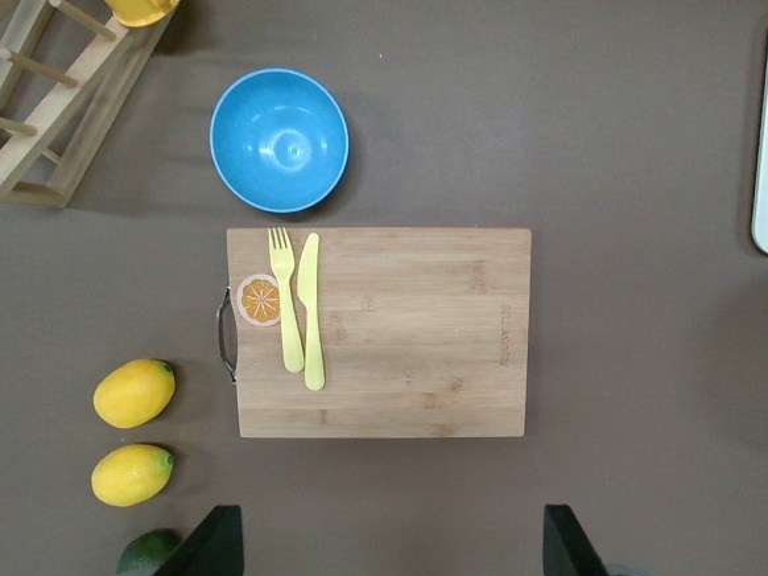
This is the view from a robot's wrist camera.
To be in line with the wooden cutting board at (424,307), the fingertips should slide 0.7 centimetres to the right.
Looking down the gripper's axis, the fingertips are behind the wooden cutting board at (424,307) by 40.4 centimetres.
